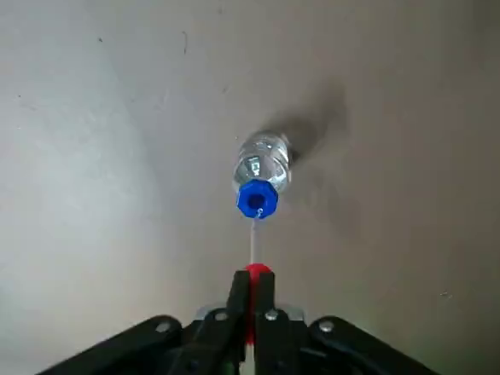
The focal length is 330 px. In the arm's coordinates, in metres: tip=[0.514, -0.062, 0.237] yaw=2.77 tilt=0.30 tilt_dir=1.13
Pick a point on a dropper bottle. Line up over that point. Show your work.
Dropper bottle: pixel (262, 165)
Going straight down, the gripper lands at: (270, 146)
Gap right in the image ≈ -0.007 m
Gap up in the image ≈ -0.008 m
Image right, in the arm's axes = (cos(yaw), sin(yaw)) = (cos(2.77), sin(2.77)) = (-0.932, 0.363)
Image up, in the arm's axes = (-sin(yaw), cos(yaw)) = (-0.363, -0.932)
Move = gap right * image right + gap up * image up = -0.007 * (-0.932, 0.363) + (-0.008) * (-0.363, -0.932) = (0.009, 0.005) m
New position = tip + move = (0.514, -0.062) + (0.009, 0.005) = (0.523, -0.057) m
Length of the move = sqrt(0.009^2 + 0.005^2) = 0.010 m
Lined up before moving (within 0.02 m)? 0.010 < 0.02, so yes
